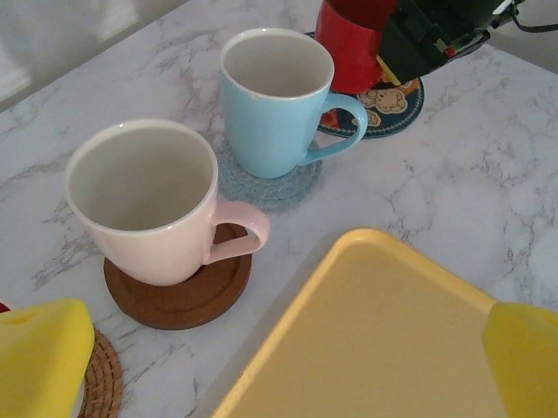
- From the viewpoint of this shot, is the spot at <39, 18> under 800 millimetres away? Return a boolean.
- True
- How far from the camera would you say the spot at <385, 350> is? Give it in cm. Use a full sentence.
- The depth of the spot at <385, 350> is 28.2 centimetres.
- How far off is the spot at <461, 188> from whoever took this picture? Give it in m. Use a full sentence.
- Relative to the camera, the spot at <461, 188> sits at a depth of 0.374 metres.
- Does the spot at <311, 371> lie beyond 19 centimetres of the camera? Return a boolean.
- True
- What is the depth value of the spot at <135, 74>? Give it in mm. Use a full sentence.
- The range from the camera to the spot at <135, 74> is 418 millimetres.
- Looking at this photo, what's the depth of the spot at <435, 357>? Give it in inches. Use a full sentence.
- The camera is separated from the spot at <435, 357> by 11.1 inches.
